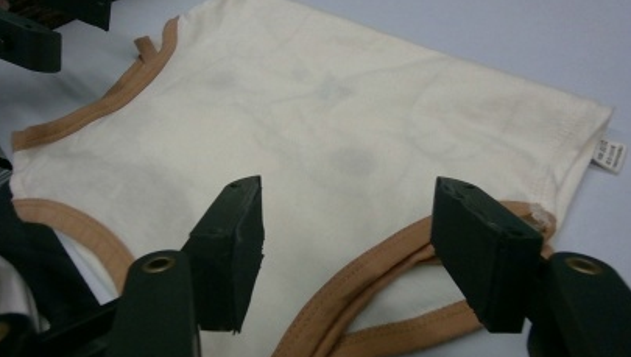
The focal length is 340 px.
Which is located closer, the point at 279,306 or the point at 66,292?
the point at 279,306

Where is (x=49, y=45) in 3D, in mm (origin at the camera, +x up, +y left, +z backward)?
(69, 139, -177)

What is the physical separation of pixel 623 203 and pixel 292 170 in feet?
0.50

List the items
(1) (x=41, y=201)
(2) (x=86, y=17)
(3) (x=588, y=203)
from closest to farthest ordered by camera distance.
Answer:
(3) (x=588, y=203), (1) (x=41, y=201), (2) (x=86, y=17)

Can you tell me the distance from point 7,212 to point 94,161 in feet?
0.56

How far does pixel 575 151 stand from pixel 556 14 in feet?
0.43

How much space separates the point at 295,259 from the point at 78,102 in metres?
0.20

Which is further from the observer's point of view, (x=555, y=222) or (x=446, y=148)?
(x=446, y=148)

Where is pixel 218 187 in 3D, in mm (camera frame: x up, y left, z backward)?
(-5, 51, -179)

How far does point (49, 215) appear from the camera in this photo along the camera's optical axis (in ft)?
0.57

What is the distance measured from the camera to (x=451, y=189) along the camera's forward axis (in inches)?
3.58

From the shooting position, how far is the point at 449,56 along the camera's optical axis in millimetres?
214

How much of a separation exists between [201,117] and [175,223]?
0.252 feet

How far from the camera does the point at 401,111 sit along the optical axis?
0.20 m

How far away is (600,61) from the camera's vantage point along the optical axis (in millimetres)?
202

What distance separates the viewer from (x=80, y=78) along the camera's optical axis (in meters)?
0.26

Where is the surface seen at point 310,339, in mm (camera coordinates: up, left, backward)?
(-59, 2, -124)

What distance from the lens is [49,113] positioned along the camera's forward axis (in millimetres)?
237

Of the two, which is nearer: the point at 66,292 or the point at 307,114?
the point at 307,114

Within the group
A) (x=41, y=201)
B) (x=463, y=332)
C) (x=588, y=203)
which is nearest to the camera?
(x=463, y=332)

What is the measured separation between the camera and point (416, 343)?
120 mm

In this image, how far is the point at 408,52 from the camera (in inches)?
8.89
